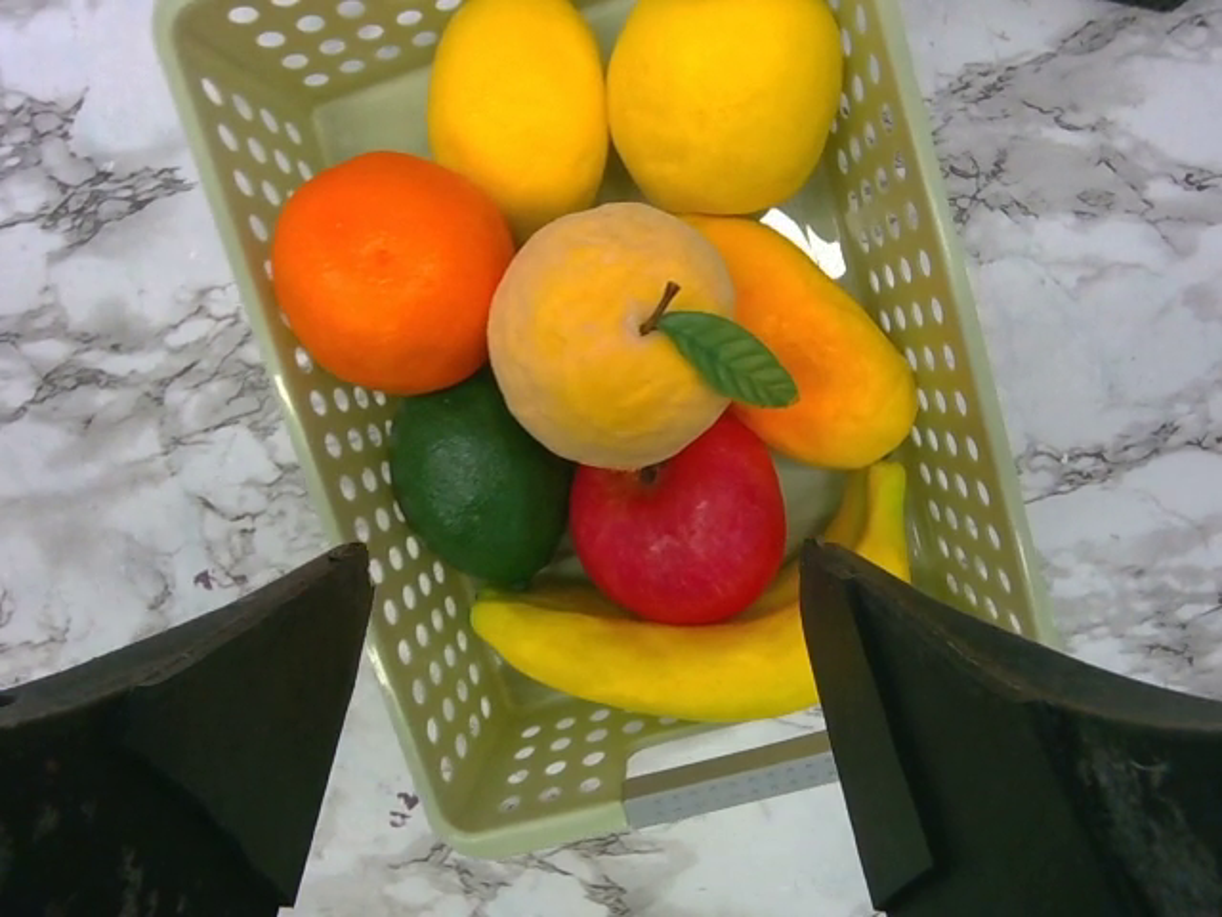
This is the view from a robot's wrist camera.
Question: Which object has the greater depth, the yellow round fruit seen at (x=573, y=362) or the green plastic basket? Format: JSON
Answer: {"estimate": "green plastic basket"}

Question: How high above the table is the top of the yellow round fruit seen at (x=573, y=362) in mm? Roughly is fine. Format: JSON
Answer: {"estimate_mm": 116}

